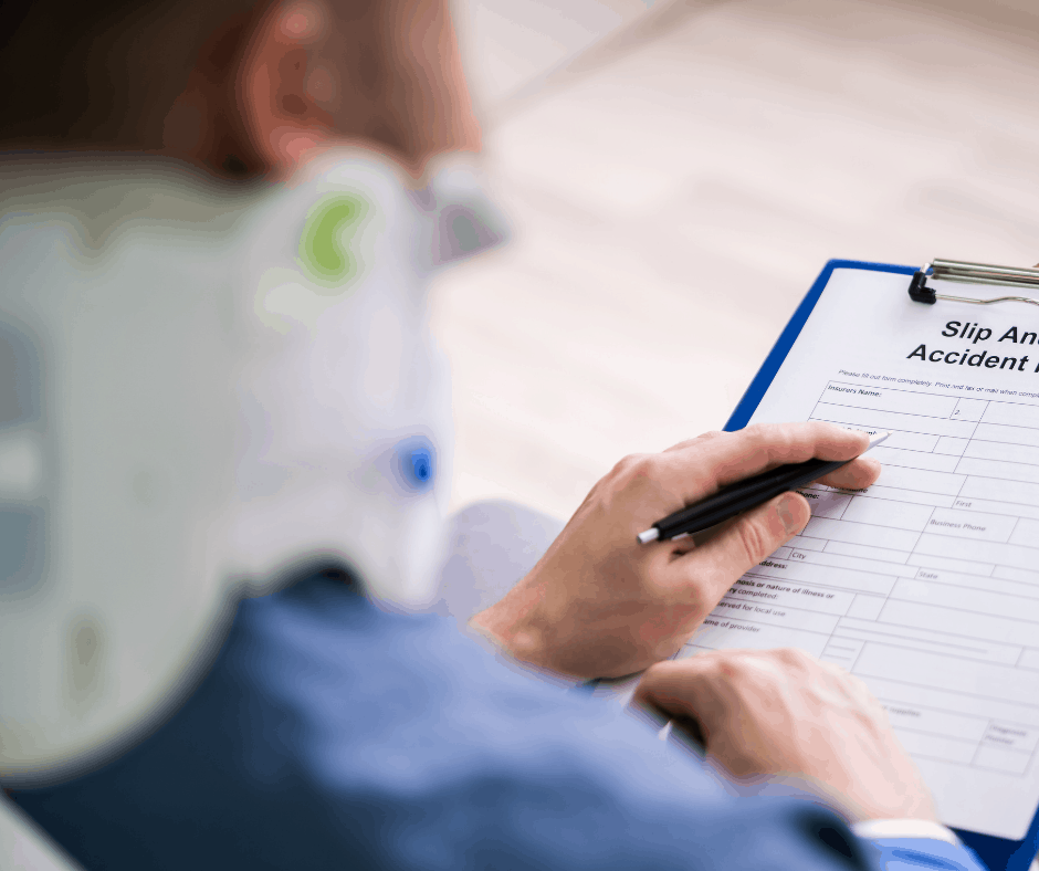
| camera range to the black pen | 30.8 inches |
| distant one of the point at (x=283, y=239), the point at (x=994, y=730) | The point at (x=994, y=730) |
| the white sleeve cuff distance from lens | 25.2 inches |
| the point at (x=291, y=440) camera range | 23.8 inches |
